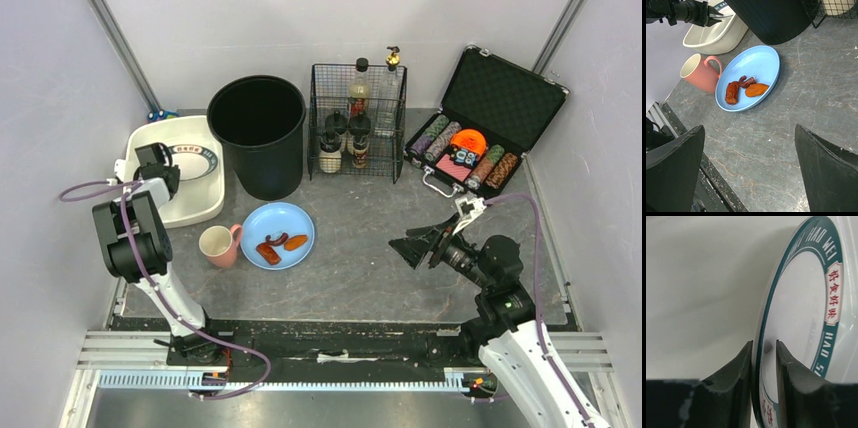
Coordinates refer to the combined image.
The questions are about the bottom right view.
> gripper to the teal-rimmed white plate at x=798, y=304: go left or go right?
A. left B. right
B
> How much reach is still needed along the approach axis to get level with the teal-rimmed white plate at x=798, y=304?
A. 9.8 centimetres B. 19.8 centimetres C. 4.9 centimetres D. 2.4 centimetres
C
